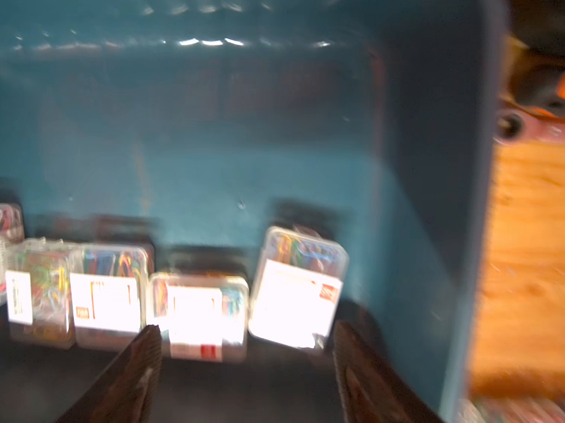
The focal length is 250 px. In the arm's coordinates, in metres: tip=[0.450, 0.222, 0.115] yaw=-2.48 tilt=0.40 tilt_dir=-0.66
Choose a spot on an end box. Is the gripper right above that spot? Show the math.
End box: at (297, 286)
Going straight down, the gripper lands at: (261, 269)
Gap right in the picture ≈ 0.023 m
Gap up in the picture ≈ -0.011 m
Picture right, in the arm's axes = (cos(yaw), sin(yaw)) = (cos(-2.48), sin(-2.48)) = (-0.789, -0.614)
Picture up, in the arm's axes = (-sin(yaw), cos(yaw)) = (0.614, -0.789)
Move = gap right × picture right + gap up × picture up = 0.023 × (-0.789, -0.614) + (-0.011) × (0.614, -0.789) = (-0.025, -0.005) m
Goal = tip + move = (0.450, 0.222) + (-0.025, -0.005) = (0.425, 0.217) m
Length of the move = √((-0.025)² + (-0.005)²) = 0.025 m
Lined up (within 0.02 m)? 0.025 ≥ 0.02, so no
